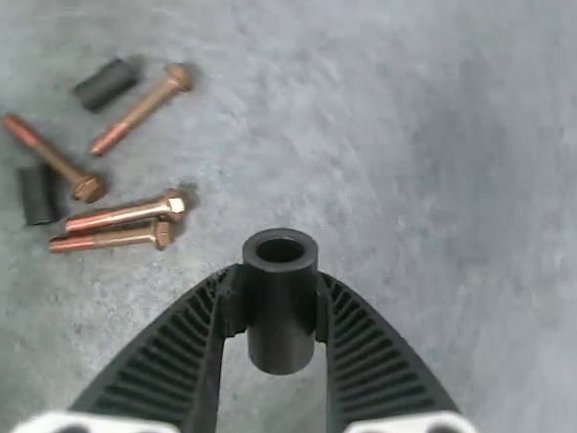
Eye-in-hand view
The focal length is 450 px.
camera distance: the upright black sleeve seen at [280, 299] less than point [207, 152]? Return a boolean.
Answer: True
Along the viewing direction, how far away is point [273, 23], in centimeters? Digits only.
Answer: 28.5
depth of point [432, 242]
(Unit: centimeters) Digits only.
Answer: 28.2
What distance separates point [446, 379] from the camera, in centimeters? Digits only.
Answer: 28.2
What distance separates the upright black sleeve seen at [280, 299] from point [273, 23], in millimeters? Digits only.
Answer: 221
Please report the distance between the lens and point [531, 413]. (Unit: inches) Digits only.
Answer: 11.1
